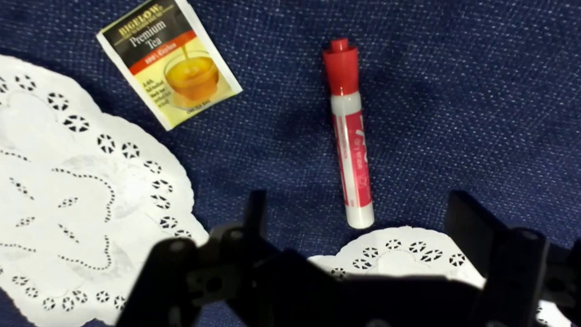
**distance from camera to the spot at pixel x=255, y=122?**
19.6 centimeters from the camera.

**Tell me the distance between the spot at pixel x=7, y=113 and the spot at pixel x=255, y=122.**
Roughly 14.9 centimeters.

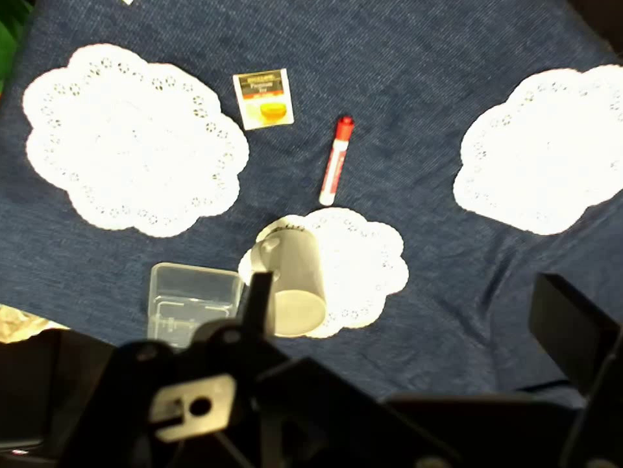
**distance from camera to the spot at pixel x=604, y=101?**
56.7 centimeters from the camera.

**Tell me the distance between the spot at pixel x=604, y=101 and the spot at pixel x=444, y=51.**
Roughly 21.7 centimeters.

